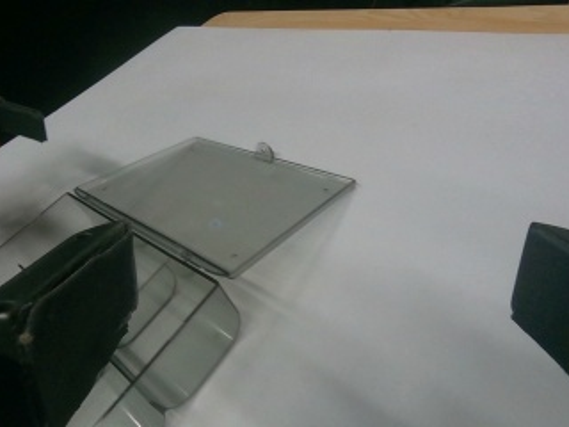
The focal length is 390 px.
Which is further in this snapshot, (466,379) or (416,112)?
(416,112)

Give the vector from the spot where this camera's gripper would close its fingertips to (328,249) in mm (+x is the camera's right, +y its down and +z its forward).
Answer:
(19, 17, 131)

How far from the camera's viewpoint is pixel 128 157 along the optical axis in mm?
400

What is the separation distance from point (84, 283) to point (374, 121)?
29.1 centimetres

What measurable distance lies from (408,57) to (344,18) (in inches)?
7.76

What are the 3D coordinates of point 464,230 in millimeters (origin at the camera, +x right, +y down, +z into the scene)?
(105, 10, 224)

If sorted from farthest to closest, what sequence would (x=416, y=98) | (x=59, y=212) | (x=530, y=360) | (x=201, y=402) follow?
(x=416, y=98) > (x=59, y=212) > (x=201, y=402) > (x=530, y=360)

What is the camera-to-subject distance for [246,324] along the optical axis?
22.4cm

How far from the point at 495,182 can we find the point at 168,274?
0.731 ft

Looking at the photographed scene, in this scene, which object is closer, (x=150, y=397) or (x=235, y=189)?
(x=150, y=397)

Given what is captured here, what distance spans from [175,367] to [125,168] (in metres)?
0.257

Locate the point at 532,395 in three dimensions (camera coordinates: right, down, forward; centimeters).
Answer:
(10.4, 7.6, 16.1)

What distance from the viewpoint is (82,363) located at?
2.56 inches

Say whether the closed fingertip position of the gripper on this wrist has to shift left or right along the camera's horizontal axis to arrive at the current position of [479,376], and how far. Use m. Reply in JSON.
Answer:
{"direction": "right", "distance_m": 0.078}

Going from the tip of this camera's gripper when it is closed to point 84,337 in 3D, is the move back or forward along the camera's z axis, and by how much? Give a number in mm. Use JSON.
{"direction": "back", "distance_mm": 47}

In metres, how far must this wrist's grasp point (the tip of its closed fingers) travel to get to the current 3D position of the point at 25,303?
0.074

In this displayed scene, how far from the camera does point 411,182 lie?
26.2 cm

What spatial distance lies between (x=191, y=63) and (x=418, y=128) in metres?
0.357

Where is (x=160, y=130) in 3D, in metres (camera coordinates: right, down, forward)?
(-0.134, -0.090, 0.419)

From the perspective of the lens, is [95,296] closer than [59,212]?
Yes

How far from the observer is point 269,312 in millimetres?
225

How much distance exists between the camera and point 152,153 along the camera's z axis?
0.390m

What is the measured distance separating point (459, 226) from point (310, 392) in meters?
0.126

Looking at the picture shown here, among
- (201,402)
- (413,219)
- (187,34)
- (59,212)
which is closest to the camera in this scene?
(201,402)

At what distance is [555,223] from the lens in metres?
0.210

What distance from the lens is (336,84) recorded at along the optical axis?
1.243 ft

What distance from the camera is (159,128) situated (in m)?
0.424
